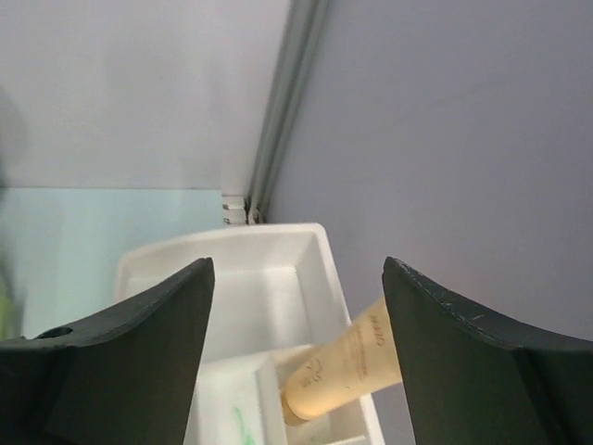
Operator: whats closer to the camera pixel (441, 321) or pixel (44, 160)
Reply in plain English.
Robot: That's pixel (441, 321).
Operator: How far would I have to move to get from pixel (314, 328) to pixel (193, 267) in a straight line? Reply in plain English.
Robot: That's roughly 7.7 inches.
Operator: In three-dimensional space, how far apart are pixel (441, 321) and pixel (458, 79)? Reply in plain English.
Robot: 6.3 inches
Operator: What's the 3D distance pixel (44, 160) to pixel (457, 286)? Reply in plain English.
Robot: Close to 22.2 inches.
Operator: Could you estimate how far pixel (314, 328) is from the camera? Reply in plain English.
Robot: Depth: 12.0 inches.
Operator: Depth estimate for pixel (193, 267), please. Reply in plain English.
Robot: I'd say 5.1 inches.
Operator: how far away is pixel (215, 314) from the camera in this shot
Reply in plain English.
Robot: Somewhere near 12.0 inches.
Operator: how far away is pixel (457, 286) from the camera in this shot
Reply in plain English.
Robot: Approximately 8.0 inches.
